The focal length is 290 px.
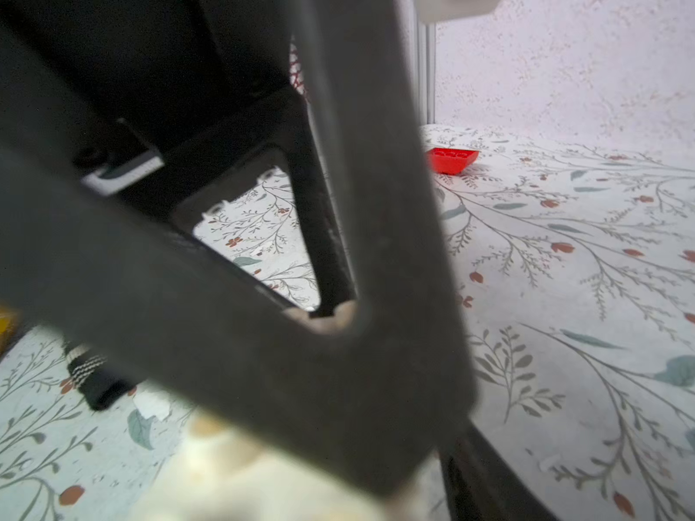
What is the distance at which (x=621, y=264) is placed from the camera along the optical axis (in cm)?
19.4

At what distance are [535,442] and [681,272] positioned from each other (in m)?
0.16

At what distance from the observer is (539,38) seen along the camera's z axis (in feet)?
1.40

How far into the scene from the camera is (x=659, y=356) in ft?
0.46

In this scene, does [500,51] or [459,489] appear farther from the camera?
[500,51]

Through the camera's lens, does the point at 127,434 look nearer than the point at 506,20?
Yes

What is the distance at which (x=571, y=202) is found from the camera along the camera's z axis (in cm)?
26.9

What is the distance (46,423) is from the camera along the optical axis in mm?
173

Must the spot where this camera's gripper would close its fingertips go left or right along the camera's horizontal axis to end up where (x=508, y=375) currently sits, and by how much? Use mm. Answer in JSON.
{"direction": "right", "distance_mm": 79}

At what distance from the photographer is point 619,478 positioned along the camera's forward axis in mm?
108

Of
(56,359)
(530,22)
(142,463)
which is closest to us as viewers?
(142,463)

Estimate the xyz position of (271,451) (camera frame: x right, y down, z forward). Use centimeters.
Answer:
(-2.1, 4.9, 8.2)

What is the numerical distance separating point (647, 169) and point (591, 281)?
0.22m

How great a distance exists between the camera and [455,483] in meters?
0.07

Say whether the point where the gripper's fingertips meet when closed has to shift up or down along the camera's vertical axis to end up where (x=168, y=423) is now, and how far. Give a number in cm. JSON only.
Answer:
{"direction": "down", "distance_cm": 3.3}

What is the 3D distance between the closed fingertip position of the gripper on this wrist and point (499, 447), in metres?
0.07

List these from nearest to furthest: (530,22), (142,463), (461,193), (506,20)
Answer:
(142,463), (461,193), (530,22), (506,20)

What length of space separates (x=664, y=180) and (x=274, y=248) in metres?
0.39

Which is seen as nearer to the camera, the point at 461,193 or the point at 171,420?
the point at 171,420

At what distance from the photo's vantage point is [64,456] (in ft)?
0.51

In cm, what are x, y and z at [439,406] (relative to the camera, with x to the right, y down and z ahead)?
(0.9, 1.3, 2.7)

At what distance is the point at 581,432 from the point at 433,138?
1.615 ft

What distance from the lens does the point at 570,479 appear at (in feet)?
0.36

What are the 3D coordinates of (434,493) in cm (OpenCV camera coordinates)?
(3.4, 8.5, 11.5)

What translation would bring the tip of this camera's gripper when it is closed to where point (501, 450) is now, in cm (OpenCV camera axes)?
(6.2, 2.6, 2.6)

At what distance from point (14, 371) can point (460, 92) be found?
720 mm

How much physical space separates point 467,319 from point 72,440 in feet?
0.76
